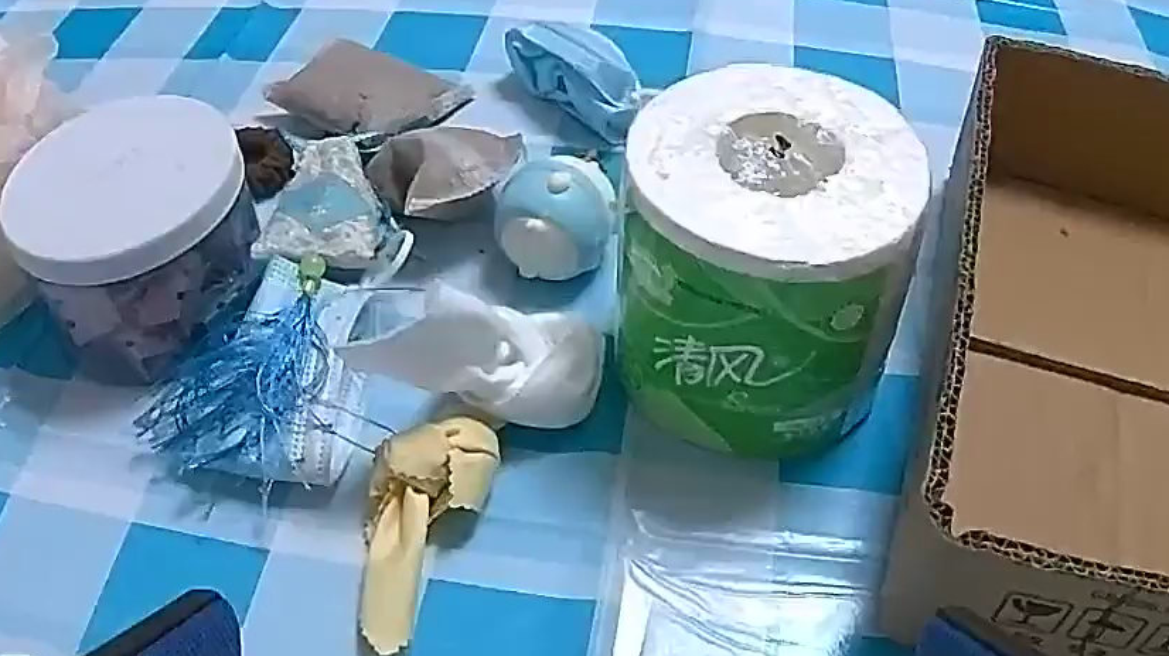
Which is at a greater distance from the camera, the blue face mask located at column 576, row 67 or the blue tassel sachet located at column 258, row 385? the blue face mask
What distance is the white crumpled tissue located at column 518, row 358 from the camera at? 349 millimeters
Can you estimate how wide the green-wrapped toilet roll located at column 767, row 266 actually is? 88 millimeters
How far does the white-lidded jar located at column 123, row 235 lie from the point of view of this shot? 337 millimeters
Say which is nearer to the lens: the small blue toy located at column 556, row 224 or the yellow cloth located at column 419, row 499. the yellow cloth
